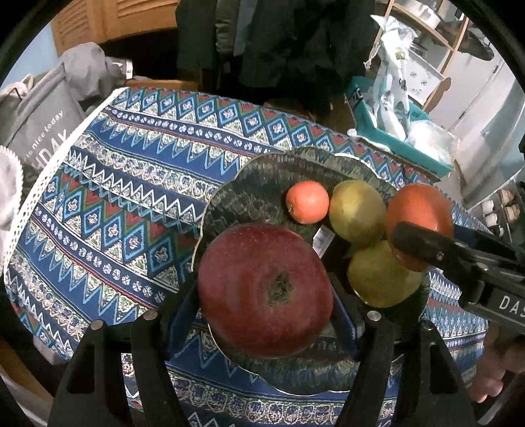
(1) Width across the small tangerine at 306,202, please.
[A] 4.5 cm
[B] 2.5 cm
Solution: A
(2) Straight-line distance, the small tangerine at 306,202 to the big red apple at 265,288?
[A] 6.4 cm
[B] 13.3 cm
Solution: B
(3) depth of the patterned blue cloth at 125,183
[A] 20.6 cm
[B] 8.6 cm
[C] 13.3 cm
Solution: A
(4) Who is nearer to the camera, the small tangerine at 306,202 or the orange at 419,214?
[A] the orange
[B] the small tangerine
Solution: A
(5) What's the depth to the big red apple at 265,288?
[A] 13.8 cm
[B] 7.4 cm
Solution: B
